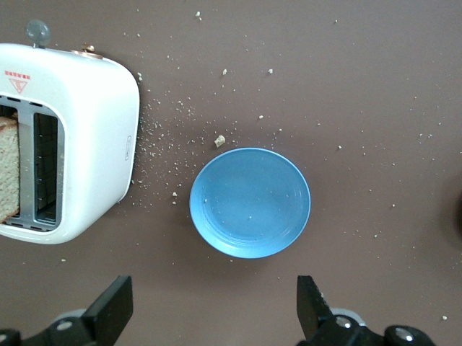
[request] To put the red warning triangle dead centre, is aiming the camera a bit more to the left the correct fix?
a. yes
b. no
[reply] a
[request] If the gripper must move toward the red warning triangle, should it shift right or left in this view?
a. right
b. left
[reply] b
